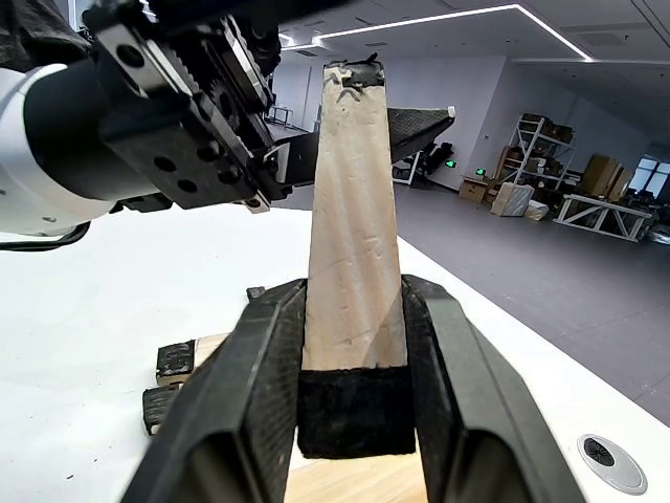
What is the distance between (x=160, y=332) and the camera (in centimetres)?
32.8

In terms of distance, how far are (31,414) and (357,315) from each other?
0.926 feet

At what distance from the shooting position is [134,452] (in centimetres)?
21.9

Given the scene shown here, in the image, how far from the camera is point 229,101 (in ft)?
0.404

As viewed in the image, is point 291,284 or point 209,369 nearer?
point 209,369

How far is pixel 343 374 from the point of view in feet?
0.271

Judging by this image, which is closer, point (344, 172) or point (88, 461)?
point (344, 172)

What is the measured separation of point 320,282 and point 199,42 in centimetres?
9.2

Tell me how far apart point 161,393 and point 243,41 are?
0.242 metres

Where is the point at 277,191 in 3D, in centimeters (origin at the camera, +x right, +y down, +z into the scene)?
(-3.0, -3.5, 14.6)

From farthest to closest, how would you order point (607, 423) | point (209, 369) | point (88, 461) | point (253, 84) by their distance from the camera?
1. point (607, 423)
2. point (88, 461)
3. point (253, 84)
4. point (209, 369)

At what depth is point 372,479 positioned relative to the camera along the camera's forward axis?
229 mm

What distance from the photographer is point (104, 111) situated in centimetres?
10.8

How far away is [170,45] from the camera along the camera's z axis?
0.091 metres

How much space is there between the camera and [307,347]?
3.41 inches

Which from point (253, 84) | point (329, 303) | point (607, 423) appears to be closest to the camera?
point (329, 303)

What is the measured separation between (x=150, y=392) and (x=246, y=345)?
0.756 feet

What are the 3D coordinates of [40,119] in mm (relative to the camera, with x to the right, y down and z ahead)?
(-108, -53, 112)

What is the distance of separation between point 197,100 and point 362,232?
64 millimetres

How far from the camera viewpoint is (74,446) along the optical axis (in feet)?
0.701

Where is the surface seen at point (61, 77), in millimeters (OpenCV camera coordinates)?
(-101, -68, 112)

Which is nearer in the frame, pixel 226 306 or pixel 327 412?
pixel 327 412

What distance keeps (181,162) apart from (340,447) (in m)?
0.097
